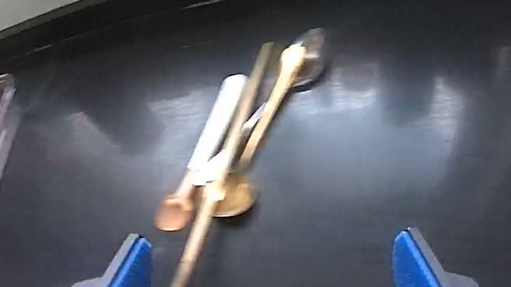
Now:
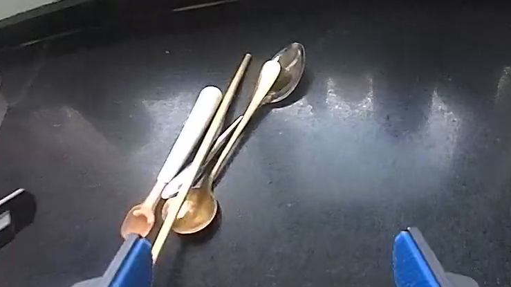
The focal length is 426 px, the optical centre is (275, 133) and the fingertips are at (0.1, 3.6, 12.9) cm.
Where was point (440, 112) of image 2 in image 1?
[455, 86]
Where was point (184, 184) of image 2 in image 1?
[218, 169]
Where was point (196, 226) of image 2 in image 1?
[233, 209]
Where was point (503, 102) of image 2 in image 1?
[508, 73]
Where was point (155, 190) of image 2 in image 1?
[187, 179]
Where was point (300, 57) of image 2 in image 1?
[322, 41]
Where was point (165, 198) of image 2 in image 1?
[199, 185]
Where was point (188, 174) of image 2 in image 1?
[222, 160]
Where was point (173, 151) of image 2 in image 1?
[201, 139]
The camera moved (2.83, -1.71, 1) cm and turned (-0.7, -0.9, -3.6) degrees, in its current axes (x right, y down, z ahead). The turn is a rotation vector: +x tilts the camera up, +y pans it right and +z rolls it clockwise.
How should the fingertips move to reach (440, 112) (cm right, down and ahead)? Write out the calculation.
Same point in image 1: (455, 86)
Lens distortion: too large to triangulate
Depth by eye ~ 31.3 cm
Right of the camera ~ 12.7 cm
Down from the camera ~ -1.7 cm
From the fingertips = (right, down, depth) - fingertips = (12.7, -1.7, 31.3) - (0.1, 3.6, 12.9) = (12.6, -5.3, 18.4) cm
Between the fingers? no
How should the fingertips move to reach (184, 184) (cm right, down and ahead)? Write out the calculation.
Same point in image 1: (218, 169)
Lens distortion: small
With the camera's turn undone = (218, 169) rotated by (0.7, 0.9, 3.6) degrees = (223, 160)
Parallax in x = 223 - 184 = 39 px
Pixels from centre = 223 - 275 = -52 px
Depth = (focal length * move right - pixels from centre * move ahead) / parallax = (426 * 2.83 - (-52) * 1) / 39 = (1205.58 - (-52)) / 39 = 1257.58 / 39 = 32.2 cm
Right of the camera ~ -7.1 cm
Down from the camera ~ 3.9 cm
From the fingertips = (right, down, depth) - fingertips = (-7.1, 3.9, 32.2) - (0.1, 3.6, 12.9) = (-7.2, 0.3, 19.3) cm
Between the fingers? no
